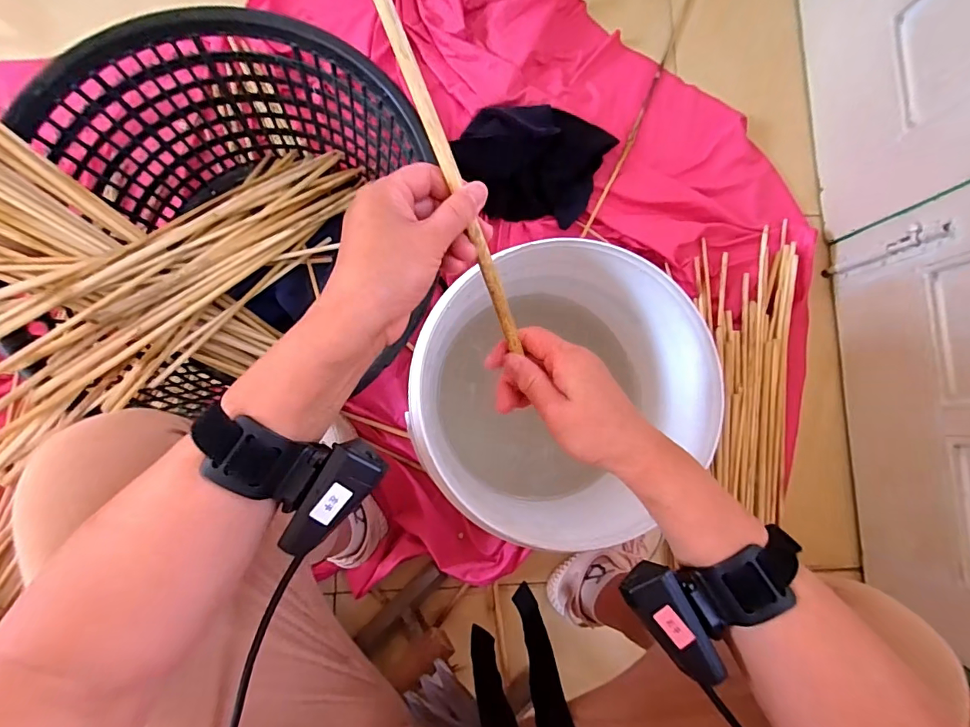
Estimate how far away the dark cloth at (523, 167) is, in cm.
72.7
